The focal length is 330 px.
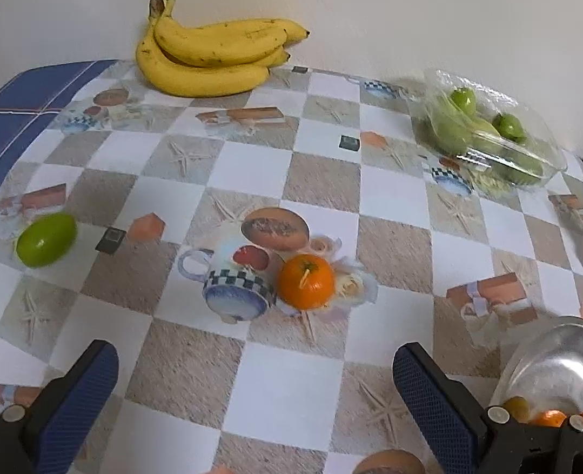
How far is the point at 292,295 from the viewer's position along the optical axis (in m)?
0.209

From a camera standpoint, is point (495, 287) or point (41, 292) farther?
point (495, 287)

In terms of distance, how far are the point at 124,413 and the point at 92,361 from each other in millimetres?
126

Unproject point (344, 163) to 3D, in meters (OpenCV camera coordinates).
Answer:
(0.052, -0.070, 0.313)

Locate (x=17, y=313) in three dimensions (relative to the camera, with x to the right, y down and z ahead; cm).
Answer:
(-21.7, 6.1, 19.4)

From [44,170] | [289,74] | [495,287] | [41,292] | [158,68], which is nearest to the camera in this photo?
[41,292]

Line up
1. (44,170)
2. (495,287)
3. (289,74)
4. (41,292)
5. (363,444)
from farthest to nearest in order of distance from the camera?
(289,74) > (44,170) > (495,287) > (41,292) > (363,444)

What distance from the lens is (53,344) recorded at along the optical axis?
187 millimetres

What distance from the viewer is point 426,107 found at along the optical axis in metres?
0.348

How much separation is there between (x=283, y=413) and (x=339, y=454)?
0.148 ft

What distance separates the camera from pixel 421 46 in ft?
1.241

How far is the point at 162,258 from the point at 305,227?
11.5 cm

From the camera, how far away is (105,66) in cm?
42.0

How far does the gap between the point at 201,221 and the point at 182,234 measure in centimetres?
1.9

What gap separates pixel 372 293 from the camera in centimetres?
23.9

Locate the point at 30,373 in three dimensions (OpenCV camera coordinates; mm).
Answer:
(-186, 99, 170)

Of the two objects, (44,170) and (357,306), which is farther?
(44,170)

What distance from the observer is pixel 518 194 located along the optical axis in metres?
0.326

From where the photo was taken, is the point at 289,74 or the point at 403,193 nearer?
the point at 403,193

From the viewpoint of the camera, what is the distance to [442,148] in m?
0.340

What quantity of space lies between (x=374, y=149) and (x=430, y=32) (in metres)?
0.216

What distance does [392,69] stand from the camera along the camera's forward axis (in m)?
0.415

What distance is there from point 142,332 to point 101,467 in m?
0.100
